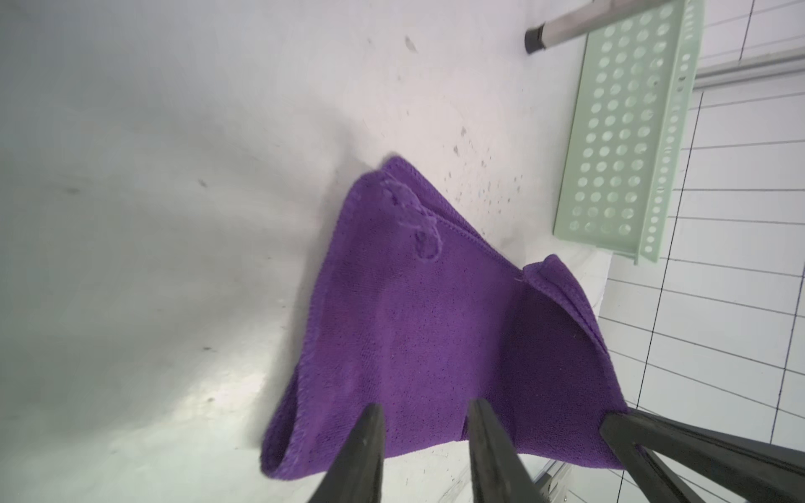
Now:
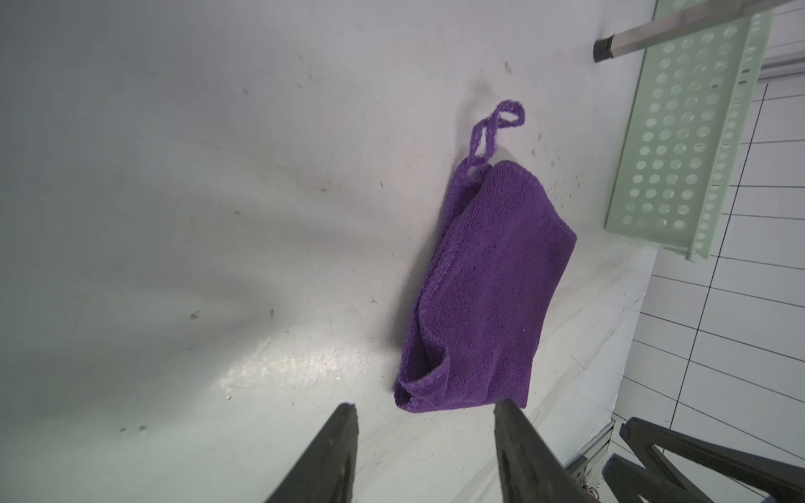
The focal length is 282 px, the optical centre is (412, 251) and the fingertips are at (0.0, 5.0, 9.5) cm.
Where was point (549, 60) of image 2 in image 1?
[468, 44]
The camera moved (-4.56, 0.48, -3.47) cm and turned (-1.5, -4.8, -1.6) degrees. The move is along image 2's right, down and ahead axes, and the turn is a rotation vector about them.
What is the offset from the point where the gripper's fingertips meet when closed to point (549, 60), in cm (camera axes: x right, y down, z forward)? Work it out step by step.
In image 1: (468, 44)
Lens distortion: small
With the camera's turn undone = (468, 44) rotated by (1.5, 4.8, 1.6) degrees = (501, 30)
Disparity in x = 501 - 549 = -48 px
Pixels from centre = 501 - 412 = 89 px
Depth = (focal length * move right - pixels from centre * move ahead) / disparity = (282 * (-4.56) - 89 * (-3.47)) / (-48) = (-1285.92 - (-308.83)) / (-48) = -977.09 / (-48) = 20.4 cm
Right of the camera: about 9.9 cm
Down from the camera: about -13.0 cm
Offset = (right, down, depth) - fingertips = (9.9, -13.0, 20.4) - (0.0, 5.0, 9.5) = (9.9, -18.0, 10.9) cm
Is that point where the fingertips would close? no
